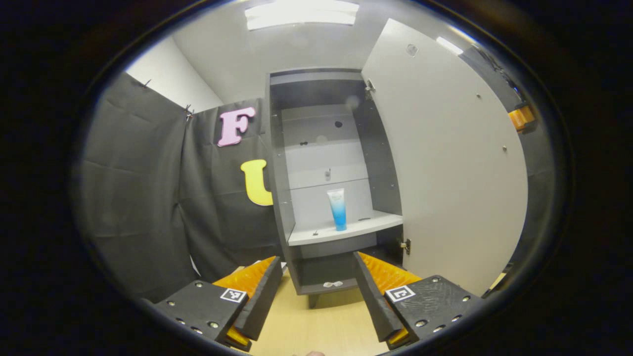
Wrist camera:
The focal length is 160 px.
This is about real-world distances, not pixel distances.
Q1. dist the spot at pixel 286,62 to the spot at pixel 373,151? A rough figure will do.
A1. 234 centimetres.

Q2. Where in the image do you see a grey cabinet, and how far from the camera (in cm)?
A2. 278,198, 41 centimetres

Q3. the depth at the white-and-blue tube? A rough figure will do.
A3. 46 centimetres.

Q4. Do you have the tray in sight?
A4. No.

